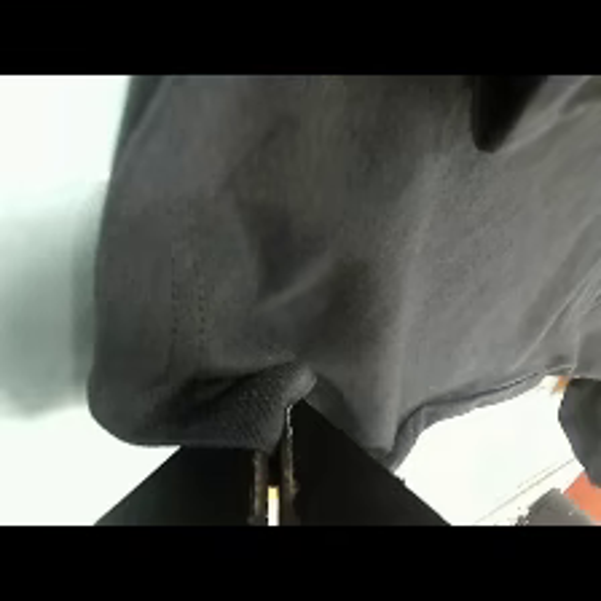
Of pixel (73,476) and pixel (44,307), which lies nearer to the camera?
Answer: pixel (44,307)
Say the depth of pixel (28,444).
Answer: 14.2 centimetres
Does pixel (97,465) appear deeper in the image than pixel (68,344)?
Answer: yes
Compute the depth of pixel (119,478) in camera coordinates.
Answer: 16.9 centimetres
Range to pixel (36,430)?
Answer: 14.1 centimetres
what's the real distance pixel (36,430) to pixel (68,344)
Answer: 2.4 centimetres
